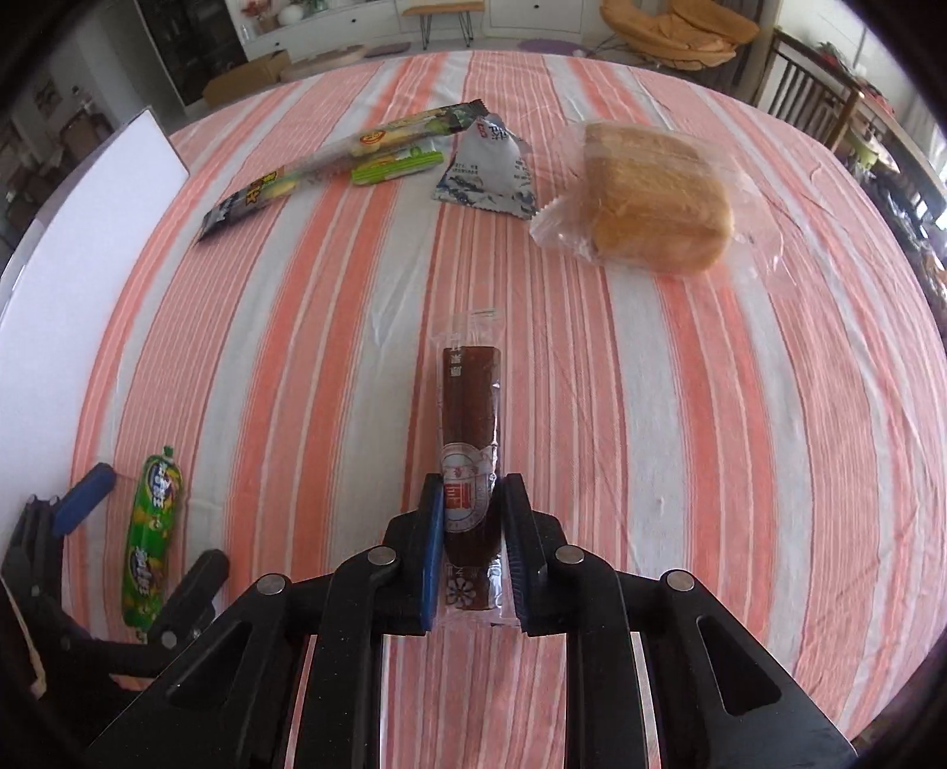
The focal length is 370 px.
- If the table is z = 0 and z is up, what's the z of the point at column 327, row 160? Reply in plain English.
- It's 15 mm up.
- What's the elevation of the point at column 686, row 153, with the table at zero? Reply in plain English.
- Its height is 49 mm.
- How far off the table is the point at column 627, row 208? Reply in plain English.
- Its height is 31 mm.
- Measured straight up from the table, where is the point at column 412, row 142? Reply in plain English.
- It's 18 mm up.
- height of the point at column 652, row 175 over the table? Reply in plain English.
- Its height is 45 mm.
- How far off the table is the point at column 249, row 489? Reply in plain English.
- Its height is 0 mm.
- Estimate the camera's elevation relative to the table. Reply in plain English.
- The camera is at 131 mm.
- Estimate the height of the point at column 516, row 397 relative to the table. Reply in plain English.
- Its height is 0 mm.
